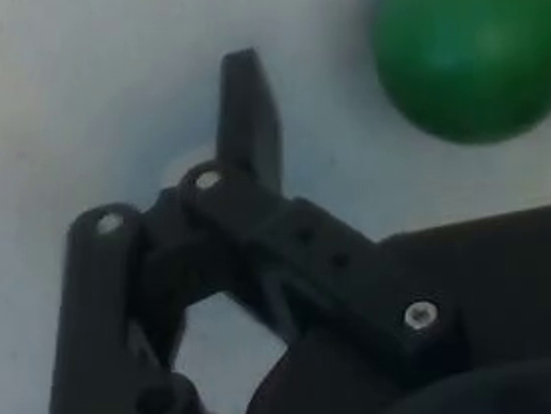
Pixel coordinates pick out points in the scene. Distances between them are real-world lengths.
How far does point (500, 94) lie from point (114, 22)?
90mm

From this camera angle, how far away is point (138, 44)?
0.909 feet

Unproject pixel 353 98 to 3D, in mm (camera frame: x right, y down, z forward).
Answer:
(19, -26, 288)

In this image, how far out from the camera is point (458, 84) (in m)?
0.238

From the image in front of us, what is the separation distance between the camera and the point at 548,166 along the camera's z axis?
30.4 centimetres

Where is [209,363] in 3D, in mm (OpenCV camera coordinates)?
(-19, 45, 350)

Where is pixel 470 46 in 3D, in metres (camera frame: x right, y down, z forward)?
(0.038, -0.031, 0.234)

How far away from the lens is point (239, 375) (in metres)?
0.354

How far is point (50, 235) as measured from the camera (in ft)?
1.036

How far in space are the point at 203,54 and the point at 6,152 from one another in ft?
0.185

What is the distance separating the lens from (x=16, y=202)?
1.009 feet

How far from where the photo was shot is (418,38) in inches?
9.38

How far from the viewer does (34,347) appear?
34.4cm

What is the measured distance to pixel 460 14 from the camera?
234 mm
